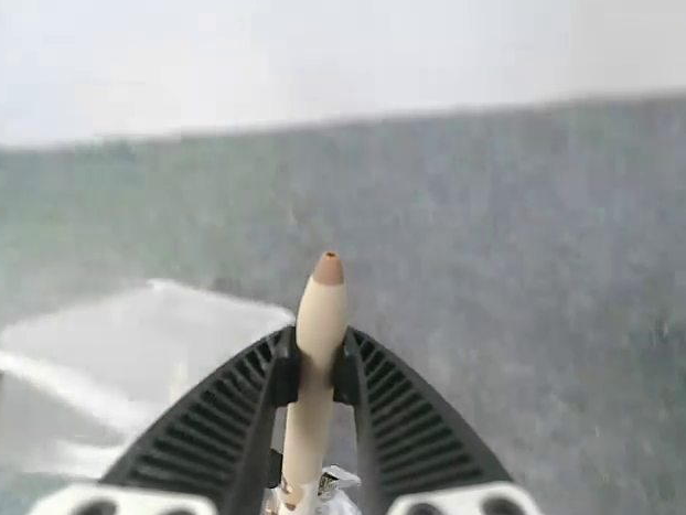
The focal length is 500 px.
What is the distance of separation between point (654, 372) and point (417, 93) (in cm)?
31.4

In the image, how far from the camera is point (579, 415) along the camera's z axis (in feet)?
1.113

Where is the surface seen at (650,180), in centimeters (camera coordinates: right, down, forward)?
(26.6, -6.7, 43.0)

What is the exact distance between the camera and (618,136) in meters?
0.467

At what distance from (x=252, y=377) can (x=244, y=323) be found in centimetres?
35.8

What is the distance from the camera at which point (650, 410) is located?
1.081 ft

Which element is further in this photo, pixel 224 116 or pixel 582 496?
pixel 224 116

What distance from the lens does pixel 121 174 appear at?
63.9 centimetres

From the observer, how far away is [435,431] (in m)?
0.094

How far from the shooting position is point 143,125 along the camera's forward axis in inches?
22.34

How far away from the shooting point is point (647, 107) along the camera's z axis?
47.3 cm

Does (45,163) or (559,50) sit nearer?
(559,50)

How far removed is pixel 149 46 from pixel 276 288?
259 mm

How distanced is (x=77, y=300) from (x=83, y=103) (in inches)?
8.43

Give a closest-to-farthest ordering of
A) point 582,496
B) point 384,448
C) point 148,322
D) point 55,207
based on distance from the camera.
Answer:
point 384,448 < point 582,496 < point 148,322 < point 55,207

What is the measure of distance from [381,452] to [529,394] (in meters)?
0.300

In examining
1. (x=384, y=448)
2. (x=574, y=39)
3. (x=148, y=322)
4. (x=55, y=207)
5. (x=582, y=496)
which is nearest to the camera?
(x=384, y=448)

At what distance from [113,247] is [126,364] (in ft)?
0.522

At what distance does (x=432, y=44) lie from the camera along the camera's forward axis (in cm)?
43.8

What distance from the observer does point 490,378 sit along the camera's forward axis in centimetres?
36.9

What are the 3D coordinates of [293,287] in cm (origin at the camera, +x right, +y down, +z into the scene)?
(-4.6, 2.8, 47.0)

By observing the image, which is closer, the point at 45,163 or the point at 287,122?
the point at 287,122

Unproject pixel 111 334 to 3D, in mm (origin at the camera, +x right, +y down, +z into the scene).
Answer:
(-228, 76, 496)
